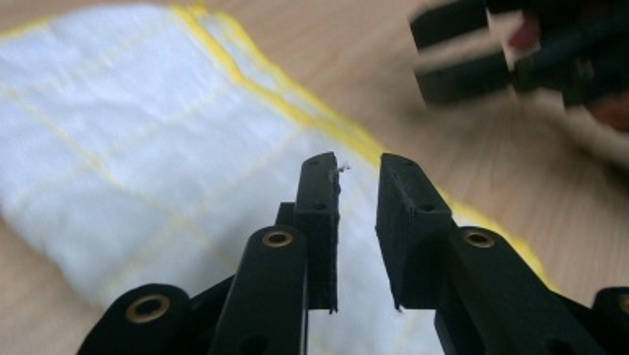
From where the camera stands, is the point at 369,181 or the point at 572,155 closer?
the point at 369,181

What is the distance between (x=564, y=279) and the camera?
0.18 m

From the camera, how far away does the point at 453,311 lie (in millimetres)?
66

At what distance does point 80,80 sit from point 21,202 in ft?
0.23

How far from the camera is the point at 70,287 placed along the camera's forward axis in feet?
0.43

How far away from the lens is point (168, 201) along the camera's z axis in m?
0.15

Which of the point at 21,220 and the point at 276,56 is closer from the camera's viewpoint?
the point at 21,220

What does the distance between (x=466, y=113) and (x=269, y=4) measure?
0.526 feet

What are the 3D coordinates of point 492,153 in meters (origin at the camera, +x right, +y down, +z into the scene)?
(0.112, -0.015, 0.217)

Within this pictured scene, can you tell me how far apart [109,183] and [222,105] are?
0.07 m

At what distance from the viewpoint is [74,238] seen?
0.436 feet

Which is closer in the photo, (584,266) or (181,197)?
(181,197)

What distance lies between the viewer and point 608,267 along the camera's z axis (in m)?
0.19

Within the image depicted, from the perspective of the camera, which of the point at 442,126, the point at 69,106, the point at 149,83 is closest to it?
the point at 69,106

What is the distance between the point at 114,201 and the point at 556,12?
232 mm

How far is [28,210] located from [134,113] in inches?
2.51

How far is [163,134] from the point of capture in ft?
0.57

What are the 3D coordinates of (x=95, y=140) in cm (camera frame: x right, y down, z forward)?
(-9.9, -1.7, 16.1)

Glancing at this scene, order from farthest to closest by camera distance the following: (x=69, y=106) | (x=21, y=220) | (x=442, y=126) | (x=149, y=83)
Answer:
(x=442, y=126), (x=149, y=83), (x=69, y=106), (x=21, y=220)

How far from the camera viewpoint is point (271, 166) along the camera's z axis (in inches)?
6.88

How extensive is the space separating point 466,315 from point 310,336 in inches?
3.48

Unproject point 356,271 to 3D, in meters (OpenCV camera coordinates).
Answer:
(0.018, 0.041, 0.155)

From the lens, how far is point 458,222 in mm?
178
